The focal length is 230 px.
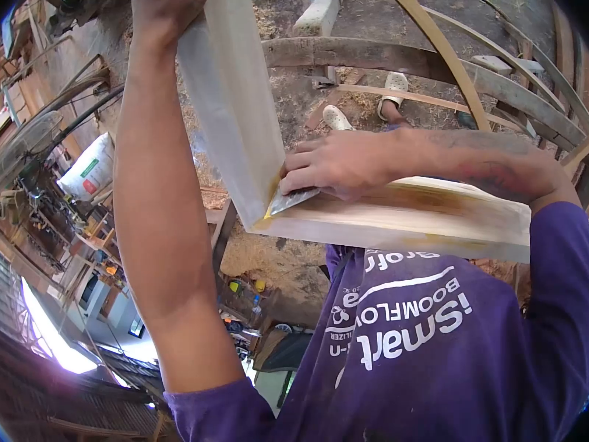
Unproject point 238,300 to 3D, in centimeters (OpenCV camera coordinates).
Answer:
(-56.6, 80.9, 215.3)

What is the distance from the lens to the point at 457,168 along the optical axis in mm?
193

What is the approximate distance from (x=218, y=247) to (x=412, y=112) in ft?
5.31

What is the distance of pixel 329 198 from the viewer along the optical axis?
324 millimetres

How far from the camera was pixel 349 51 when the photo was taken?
0.837 ft

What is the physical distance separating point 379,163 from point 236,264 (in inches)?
89.65

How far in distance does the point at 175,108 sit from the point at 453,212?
35.9 cm

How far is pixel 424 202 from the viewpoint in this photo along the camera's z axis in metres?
0.29

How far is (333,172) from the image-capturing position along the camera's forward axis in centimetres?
23.6

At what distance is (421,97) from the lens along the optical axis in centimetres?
65.6

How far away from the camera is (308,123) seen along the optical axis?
118.8 cm

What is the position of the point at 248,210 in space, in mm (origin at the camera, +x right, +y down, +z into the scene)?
(-66, -15, 323)

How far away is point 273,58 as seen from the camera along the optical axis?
0.949ft

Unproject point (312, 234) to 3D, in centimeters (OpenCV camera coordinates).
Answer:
(2.6, 1.9, 33.5)

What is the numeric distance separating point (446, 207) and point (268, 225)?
27.0 centimetres

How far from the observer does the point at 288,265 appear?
2.53 m
